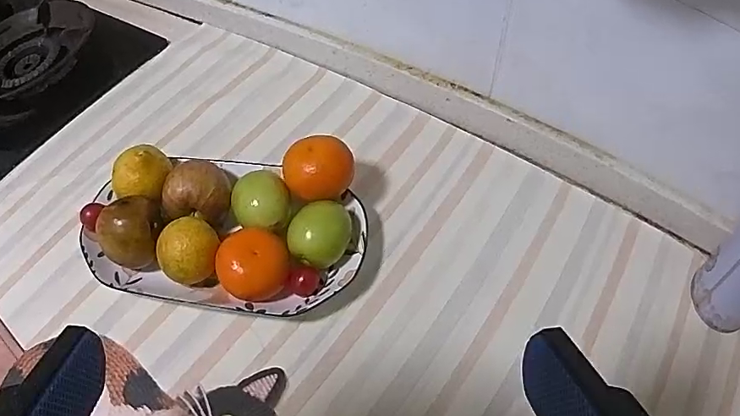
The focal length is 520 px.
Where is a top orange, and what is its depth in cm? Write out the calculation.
Position in the image: (317, 166)
Edge pixels: (281, 171), (354, 166)
Apparent size = √((354 − 281)² + (171 − 166)²) = 73 px
Real size ≈ 6.4 cm
Depth = focal length × real size ÷ apparent size = 520 × 6.4 ÷ 73 = 45.6 cm
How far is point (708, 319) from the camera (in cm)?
38.1
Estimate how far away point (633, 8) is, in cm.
35.3
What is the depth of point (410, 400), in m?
0.387
